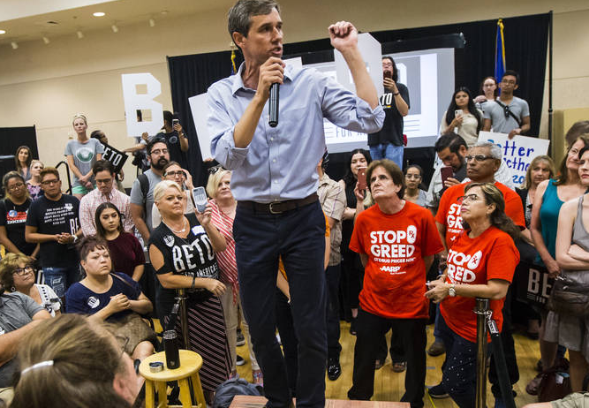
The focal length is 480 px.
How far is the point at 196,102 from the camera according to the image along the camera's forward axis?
5.10 metres

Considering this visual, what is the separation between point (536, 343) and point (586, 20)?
236 inches

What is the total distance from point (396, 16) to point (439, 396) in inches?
268

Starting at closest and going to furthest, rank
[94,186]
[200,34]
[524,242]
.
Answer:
[524,242], [94,186], [200,34]

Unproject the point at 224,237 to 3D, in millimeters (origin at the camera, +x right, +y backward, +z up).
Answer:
(-466, -3179, -224)

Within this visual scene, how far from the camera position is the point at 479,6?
8016 mm

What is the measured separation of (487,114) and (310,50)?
128 inches

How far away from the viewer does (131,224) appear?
4.66 metres

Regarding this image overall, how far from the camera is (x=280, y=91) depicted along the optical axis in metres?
1.82

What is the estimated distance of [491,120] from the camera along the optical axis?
6.69 meters

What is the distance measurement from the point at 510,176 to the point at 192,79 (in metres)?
6.27

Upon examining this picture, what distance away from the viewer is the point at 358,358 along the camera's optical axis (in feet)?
9.16

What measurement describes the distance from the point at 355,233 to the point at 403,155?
5068mm

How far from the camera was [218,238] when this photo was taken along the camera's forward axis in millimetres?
3041

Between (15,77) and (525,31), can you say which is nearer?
(525,31)

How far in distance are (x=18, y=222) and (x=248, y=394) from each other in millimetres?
3008

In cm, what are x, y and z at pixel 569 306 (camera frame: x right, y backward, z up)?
(146, -264, -56)

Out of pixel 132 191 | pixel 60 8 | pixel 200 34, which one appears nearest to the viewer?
pixel 132 191

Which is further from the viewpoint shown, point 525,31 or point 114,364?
point 525,31

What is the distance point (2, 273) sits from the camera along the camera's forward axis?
118 inches

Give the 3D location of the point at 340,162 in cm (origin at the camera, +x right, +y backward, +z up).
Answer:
(75, -825, 67)

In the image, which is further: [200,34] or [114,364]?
[200,34]

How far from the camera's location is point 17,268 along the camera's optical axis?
119 inches
